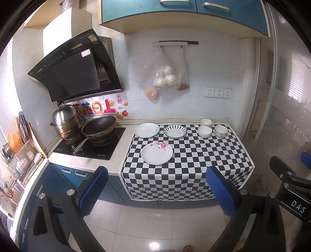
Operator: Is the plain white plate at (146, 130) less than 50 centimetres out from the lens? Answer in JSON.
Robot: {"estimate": false}
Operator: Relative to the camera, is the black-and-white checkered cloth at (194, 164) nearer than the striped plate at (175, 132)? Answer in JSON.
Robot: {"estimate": true}
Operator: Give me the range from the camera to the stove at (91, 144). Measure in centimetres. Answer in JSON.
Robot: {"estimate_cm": 87.8}
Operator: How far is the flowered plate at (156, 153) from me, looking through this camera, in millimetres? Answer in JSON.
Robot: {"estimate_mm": 770}
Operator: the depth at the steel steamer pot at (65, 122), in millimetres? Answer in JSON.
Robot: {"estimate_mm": 770}
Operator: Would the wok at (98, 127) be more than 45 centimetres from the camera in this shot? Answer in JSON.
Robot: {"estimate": true}
